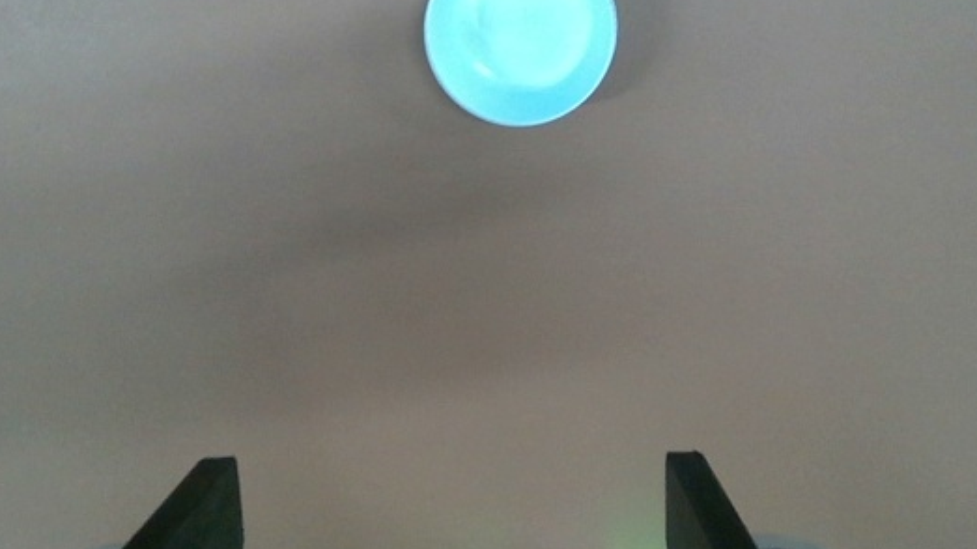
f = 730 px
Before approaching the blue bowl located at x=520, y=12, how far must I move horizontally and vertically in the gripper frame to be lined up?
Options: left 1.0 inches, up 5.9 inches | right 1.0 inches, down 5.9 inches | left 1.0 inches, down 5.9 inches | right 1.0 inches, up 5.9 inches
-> right 1.0 inches, up 5.9 inches
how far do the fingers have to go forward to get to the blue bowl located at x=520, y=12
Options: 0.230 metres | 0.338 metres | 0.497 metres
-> 0.338 metres
